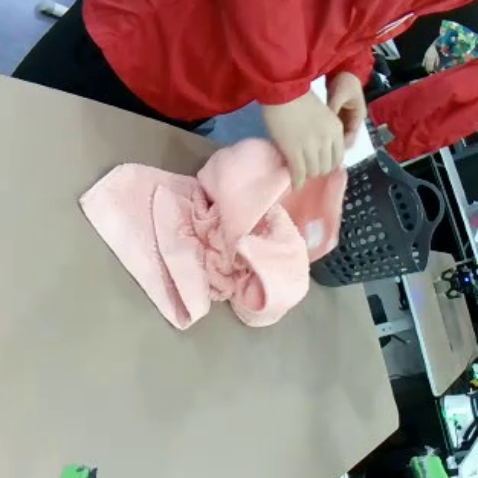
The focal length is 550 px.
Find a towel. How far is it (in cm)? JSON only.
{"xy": [231, 235], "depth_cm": 72.4}
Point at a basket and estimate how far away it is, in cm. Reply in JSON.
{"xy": [387, 228], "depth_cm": 90.6}
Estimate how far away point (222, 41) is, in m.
0.660
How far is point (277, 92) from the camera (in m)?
0.604
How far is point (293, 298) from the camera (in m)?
0.792
